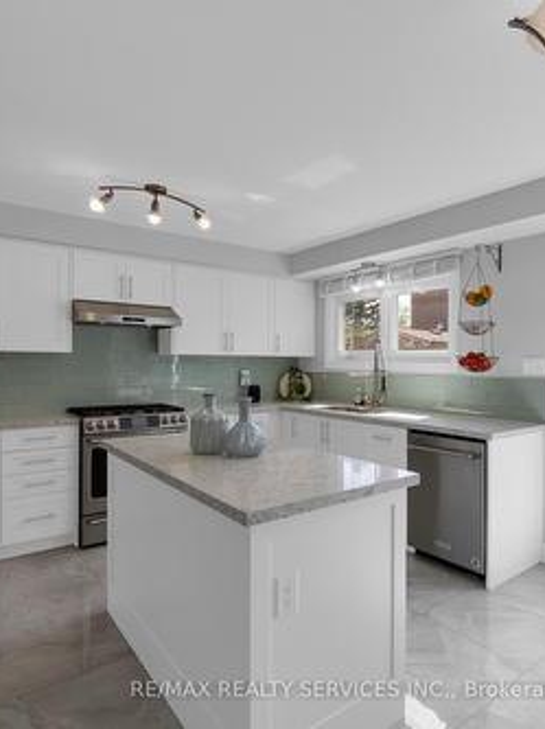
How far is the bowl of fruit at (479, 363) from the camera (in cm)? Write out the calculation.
Edges: (456, 361), (497, 362)
Real span ~ 28.7 cm
Span in pixels = sqrt((497 - 456)**2 + (362 - 361)**2) = 41 px
Focal length ~ 510 px
Distance = focal length * real span / span in pixels = 510 * 28.7 / 41 = 357.0 cm
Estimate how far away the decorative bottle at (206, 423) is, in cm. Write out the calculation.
Edges: (209, 392), (209, 455)
Real span ~ 26.8 cm
Span in pixels = 455 - 392 = 63 px
Distance = focal length * real span / span in pixels = 510 * 26.8 / 63 = 217.0 cm
